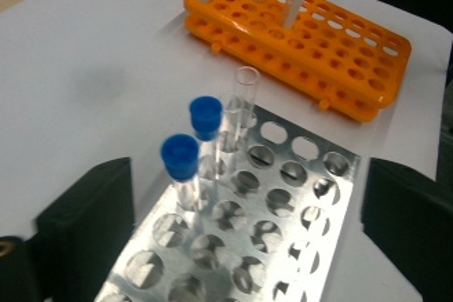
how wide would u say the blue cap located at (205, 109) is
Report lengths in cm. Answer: 1.4 centimeters
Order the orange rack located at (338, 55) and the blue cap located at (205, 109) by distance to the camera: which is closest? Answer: the blue cap
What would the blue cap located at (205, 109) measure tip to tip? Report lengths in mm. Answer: 21 millimeters
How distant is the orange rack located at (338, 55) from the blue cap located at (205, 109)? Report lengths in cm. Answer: 23.6 centimeters
